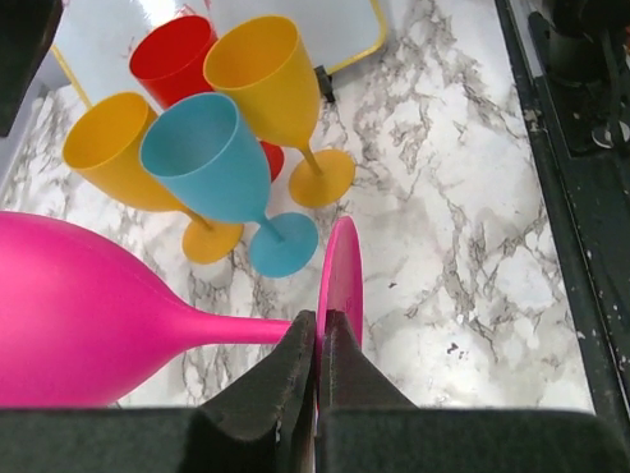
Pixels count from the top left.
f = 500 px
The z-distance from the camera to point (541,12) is 40.1 cm.
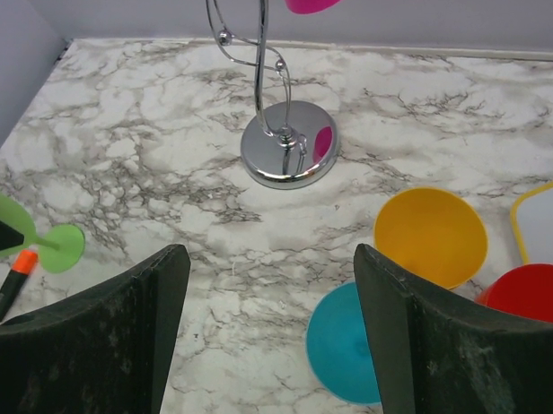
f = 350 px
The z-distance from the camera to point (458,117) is 49.0 cm.
